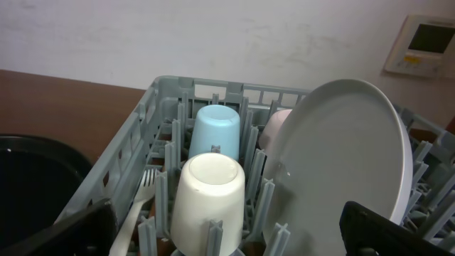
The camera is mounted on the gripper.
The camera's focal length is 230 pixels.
The Euclidean distance from the gripper fingertips to the white cup at pixel (210, 203) is 0.10 meters.
